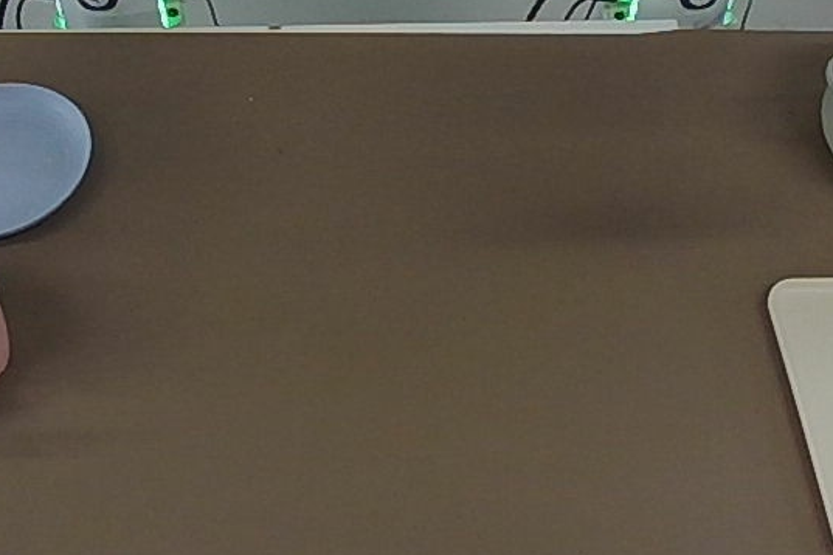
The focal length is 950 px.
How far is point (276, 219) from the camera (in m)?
1.07
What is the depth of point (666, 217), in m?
1.08
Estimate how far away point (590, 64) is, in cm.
122.4
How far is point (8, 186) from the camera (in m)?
1.08
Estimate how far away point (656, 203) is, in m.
1.10
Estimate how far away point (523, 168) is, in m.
1.12
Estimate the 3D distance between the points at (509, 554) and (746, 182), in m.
0.52
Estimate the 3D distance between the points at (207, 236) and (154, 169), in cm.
11.6
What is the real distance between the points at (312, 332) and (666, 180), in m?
0.45
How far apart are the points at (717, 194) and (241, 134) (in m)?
0.56
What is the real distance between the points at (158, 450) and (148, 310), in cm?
15.6
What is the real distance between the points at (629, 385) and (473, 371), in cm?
15.7
